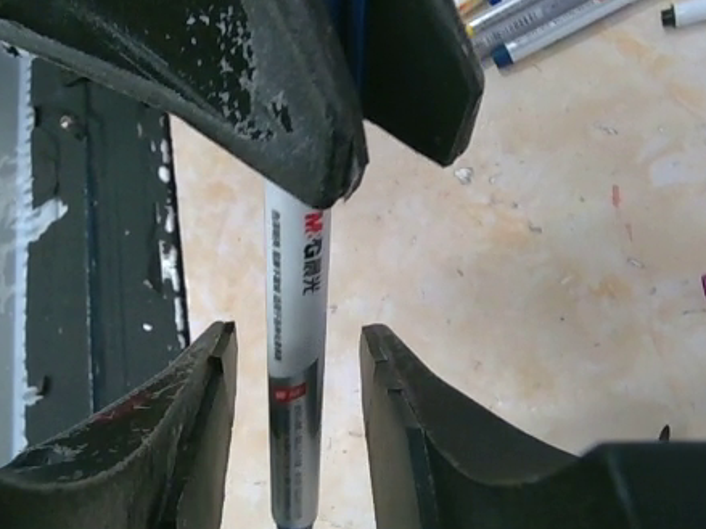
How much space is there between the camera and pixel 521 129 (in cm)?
29.7

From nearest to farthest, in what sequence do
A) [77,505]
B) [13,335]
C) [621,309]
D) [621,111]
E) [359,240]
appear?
[77,505], [621,309], [621,111], [359,240], [13,335]

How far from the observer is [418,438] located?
83 mm

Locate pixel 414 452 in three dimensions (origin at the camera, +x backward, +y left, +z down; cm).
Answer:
(-8.0, -0.8, 2.3)

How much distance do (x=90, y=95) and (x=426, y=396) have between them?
40.0cm

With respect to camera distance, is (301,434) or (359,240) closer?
(301,434)

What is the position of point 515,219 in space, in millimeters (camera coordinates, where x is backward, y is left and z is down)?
(-287, -72, -20)

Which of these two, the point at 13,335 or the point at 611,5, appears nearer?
the point at 611,5

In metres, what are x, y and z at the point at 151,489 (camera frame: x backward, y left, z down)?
(-0.066, 0.021, 0.024)

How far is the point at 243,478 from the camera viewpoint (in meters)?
0.30

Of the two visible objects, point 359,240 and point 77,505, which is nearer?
point 77,505

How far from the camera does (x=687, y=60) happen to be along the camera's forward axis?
0.903ft

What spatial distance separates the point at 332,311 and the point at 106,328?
0.14 m

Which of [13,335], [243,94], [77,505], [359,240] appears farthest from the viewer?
[13,335]

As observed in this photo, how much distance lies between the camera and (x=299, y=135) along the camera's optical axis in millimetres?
67

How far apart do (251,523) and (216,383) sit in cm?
21.5

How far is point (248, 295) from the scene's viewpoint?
33.3 cm

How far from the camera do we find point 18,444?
36.2cm

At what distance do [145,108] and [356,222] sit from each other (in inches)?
7.08

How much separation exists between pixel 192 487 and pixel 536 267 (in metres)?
0.22

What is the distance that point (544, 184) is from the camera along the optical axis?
28.6 centimetres

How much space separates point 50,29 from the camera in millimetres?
86

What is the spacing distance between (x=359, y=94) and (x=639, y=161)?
22.3 cm
